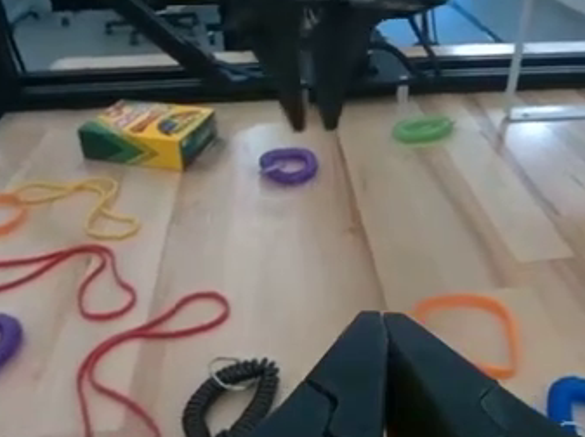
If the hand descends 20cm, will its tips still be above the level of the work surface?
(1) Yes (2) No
2

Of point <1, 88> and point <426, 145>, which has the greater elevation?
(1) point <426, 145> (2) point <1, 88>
2

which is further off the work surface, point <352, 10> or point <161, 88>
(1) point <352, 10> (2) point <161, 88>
1

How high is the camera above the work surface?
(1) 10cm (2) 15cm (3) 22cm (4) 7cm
3

